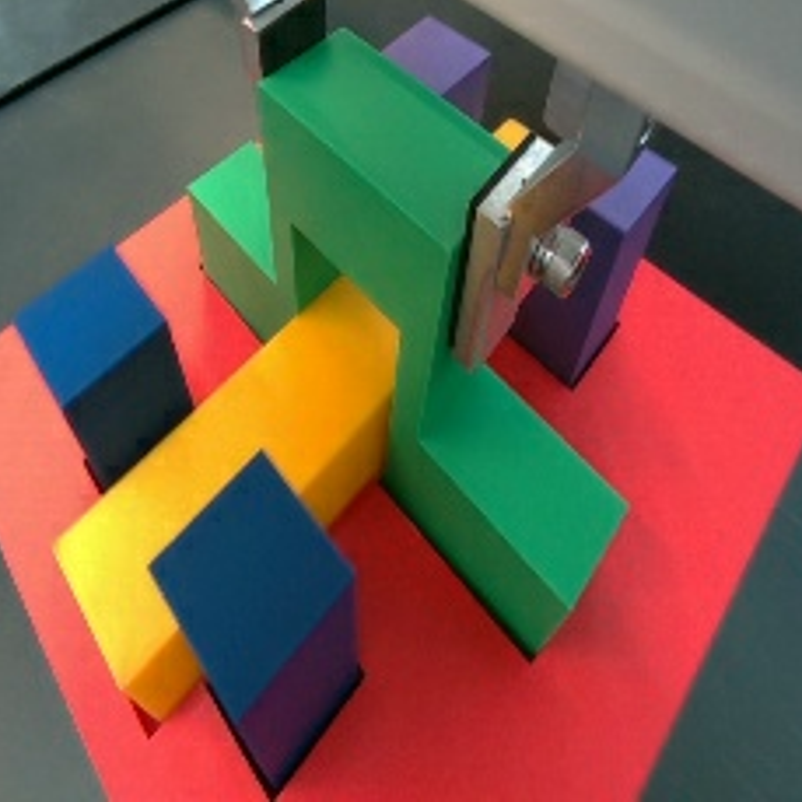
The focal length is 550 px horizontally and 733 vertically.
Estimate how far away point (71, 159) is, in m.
0.346
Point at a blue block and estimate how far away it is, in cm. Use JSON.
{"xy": [264, 597], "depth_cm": 10.7}
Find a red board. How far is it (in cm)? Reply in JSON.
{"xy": [698, 425], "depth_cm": 18.5}
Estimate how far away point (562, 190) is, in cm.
9.5
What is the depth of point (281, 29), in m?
0.131
